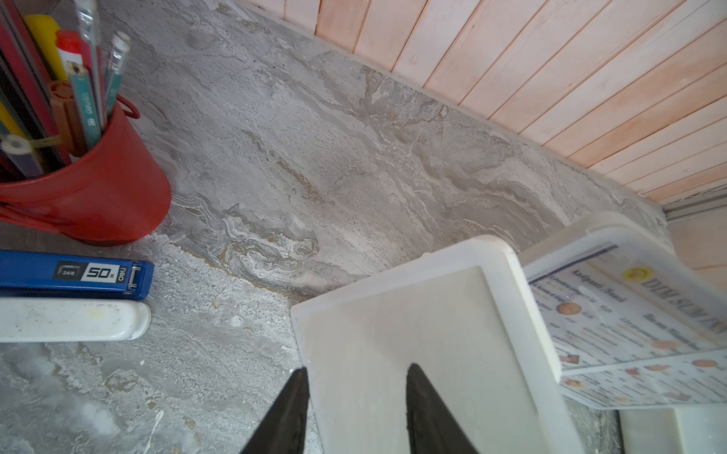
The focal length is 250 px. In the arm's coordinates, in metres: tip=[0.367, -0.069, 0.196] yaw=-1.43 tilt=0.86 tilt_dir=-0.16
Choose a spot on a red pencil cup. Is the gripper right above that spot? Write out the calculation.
Red pencil cup: pixel (102, 201)
Going straight down, the gripper lands at: (297, 346)
Error right in the image ≈ -0.148 m
Error up in the image ≈ 0.093 m
Image right, in the arm's axes = (cos(yaw), sin(yaw)) = (cos(-1.43), sin(-1.43)) = (0.140, -0.990)
Image up, in the arm's axes = (-sin(yaw), cos(yaw)) = (0.990, 0.140)
Move = error right × image right + error up × image up = -0.148 × (0.140, -0.990) + 0.093 × (0.990, 0.140) = (0.071, 0.160) m
New position = tip + move = (0.367, -0.069) + (0.071, 0.160) = (0.438, 0.091) m
Length of the move = √(0.071² + 0.160²) = 0.175 m
Lined up (within 0.02 m)? 0.175 ≥ 0.02, so no
